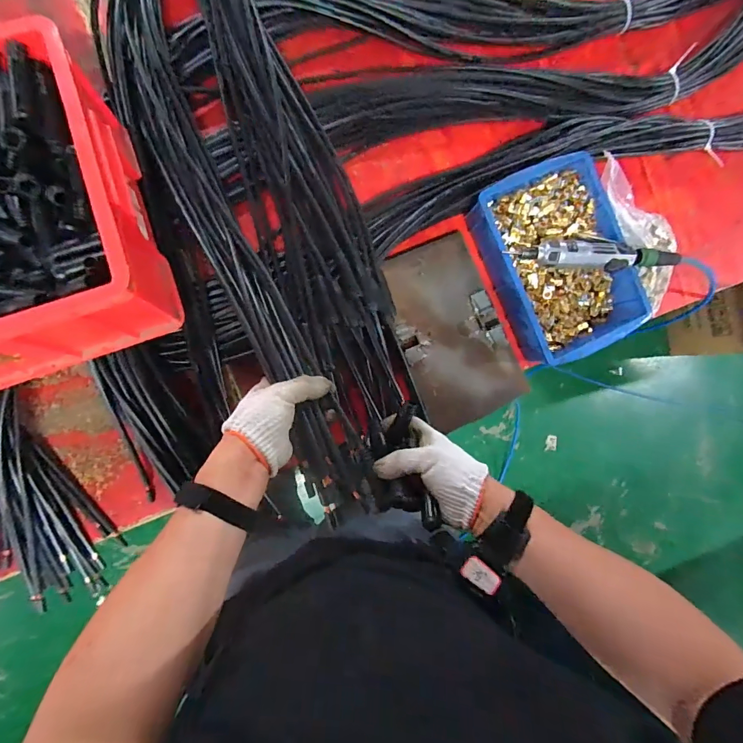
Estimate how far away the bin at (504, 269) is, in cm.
66.2
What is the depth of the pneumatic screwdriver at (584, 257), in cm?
63.1
